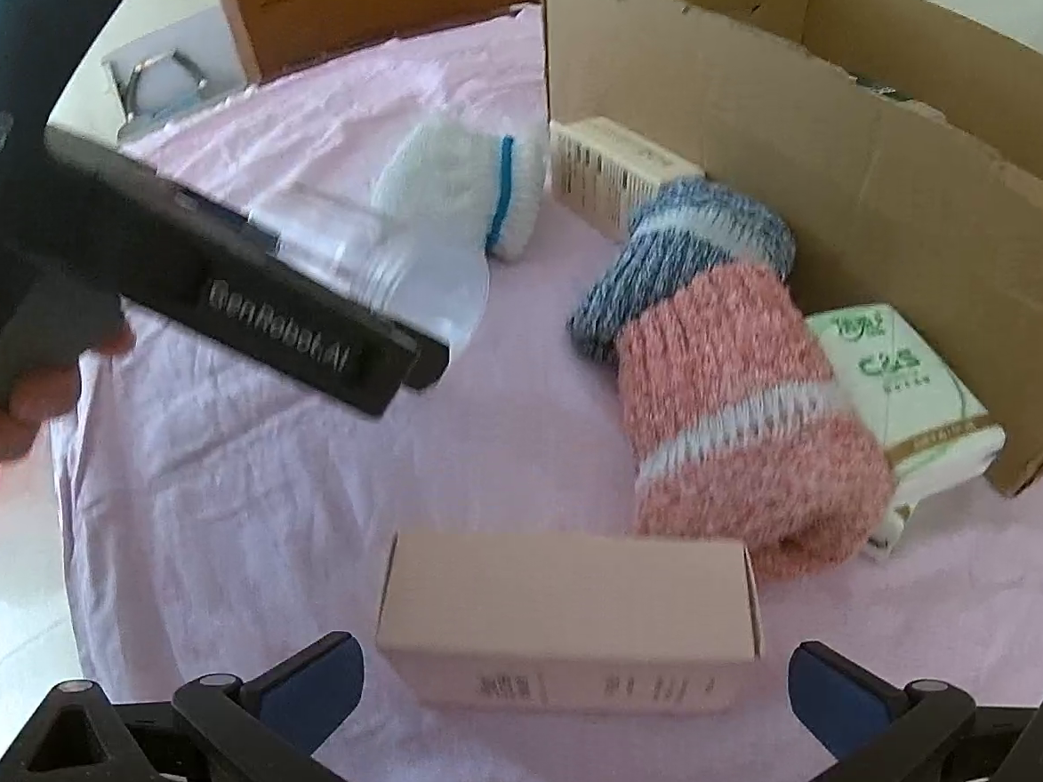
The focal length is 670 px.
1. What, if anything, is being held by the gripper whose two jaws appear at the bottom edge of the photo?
Nothing is being held.
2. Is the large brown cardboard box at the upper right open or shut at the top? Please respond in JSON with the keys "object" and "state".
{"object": "large brown cardboard box", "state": "open"}
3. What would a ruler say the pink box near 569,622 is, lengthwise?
About 80 mm.
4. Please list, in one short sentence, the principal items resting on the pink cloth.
The cloth holds knitted items in white, blue and pink, a clear plastic container, a green and white C&S packet, two small boxes and a large cardboard box.
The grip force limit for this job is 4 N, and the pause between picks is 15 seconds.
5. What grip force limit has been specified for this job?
The specified grip force limit is 4 N.
